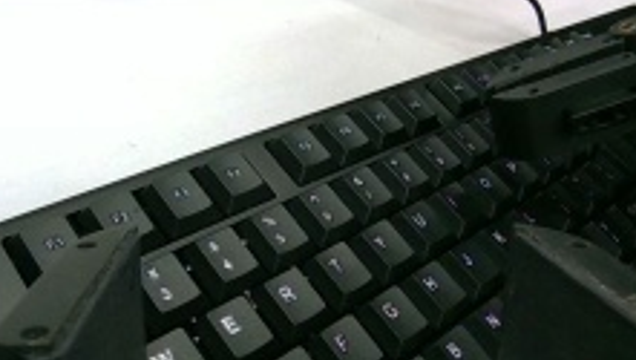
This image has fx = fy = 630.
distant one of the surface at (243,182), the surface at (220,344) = the surface at (243,182)
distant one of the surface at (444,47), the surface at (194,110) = the surface at (444,47)
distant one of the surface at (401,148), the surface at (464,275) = the surface at (401,148)
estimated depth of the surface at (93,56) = 23cm
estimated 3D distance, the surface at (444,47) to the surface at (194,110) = 15cm
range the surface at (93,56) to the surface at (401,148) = 12cm
